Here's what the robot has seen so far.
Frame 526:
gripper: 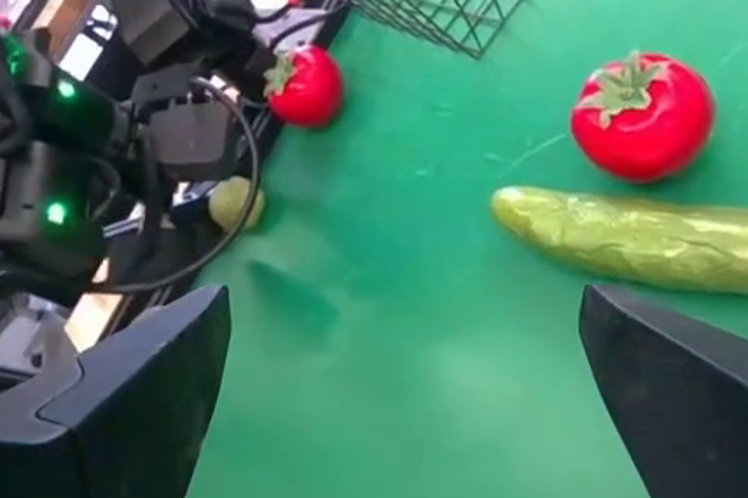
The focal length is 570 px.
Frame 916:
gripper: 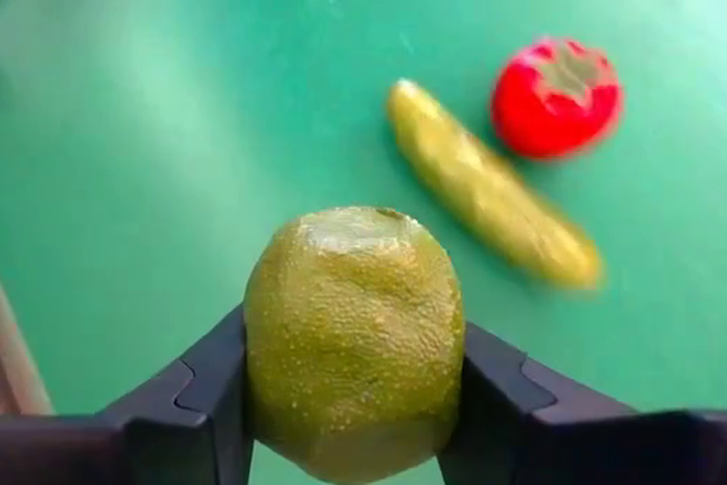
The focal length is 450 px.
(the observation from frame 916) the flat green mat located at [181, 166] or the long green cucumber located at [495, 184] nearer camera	long green cucumber
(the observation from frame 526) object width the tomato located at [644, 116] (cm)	6.7
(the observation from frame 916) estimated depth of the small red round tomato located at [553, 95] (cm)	25.1
